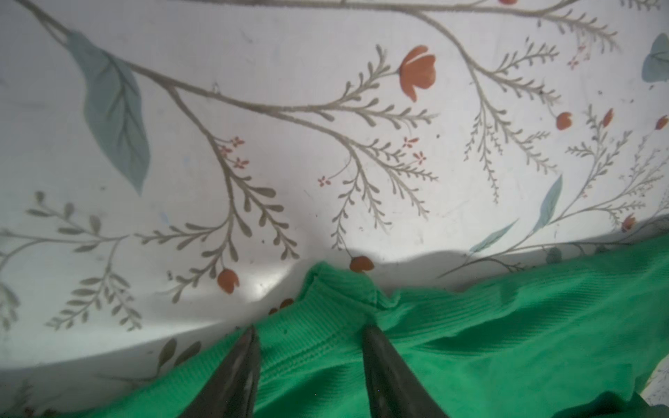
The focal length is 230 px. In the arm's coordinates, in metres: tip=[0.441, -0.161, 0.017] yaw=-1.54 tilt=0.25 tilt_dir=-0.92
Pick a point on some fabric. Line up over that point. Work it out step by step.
Fabric: pixel (549, 350)
Where the gripper would land: (312, 340)
Error right in the picture ≈ 0.168 m
Error up in the picture ≈ -0.059 m
Picture right, in the arm's axes = (cos(yaw), sin(yaw)) = (cos(-1.54), sin(-1.54)) = (0.031, -1.000)
Picture up, in the arm's axes = (-sin(yaw), cos(yaw)) = (1.000, 0.031)
Move = error right × picture right + error up × picture up = 0.168 × (0.031, -1.000) + (-0.059) × (1.000, 0.031) = (-0.054, -0.170) m
New position = tip + move = (0.441, -0.161) + (-0.054, -0.170) = (0.387, -0.331) m
Length of the move = √((-0.054)² + (-0.170)²) = 0.178 m
Lined up before the move (within 0.02 m)? 0.178 ≥ 0.02, so no
